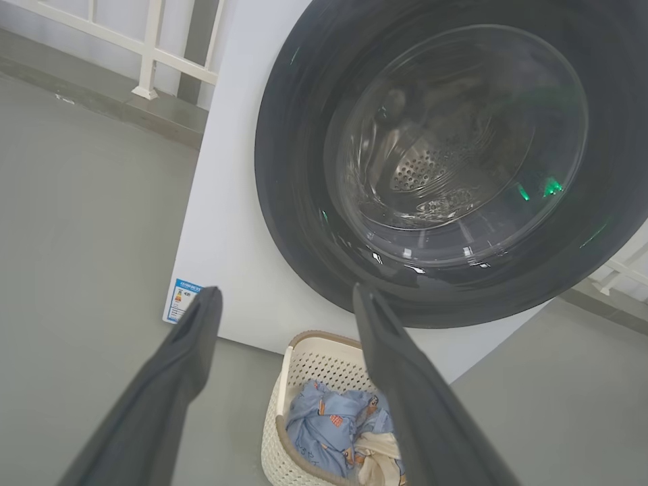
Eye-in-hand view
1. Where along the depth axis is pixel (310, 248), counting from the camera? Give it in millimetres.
448 millimetres.
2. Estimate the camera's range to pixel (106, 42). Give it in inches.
39.0 inches.
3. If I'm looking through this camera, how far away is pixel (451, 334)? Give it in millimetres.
608 millimetres.
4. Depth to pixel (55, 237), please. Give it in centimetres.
61.4 centimetres.
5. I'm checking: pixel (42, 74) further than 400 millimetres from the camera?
Yes.
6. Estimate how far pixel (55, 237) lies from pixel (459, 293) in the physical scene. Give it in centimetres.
74.4 centimetres.
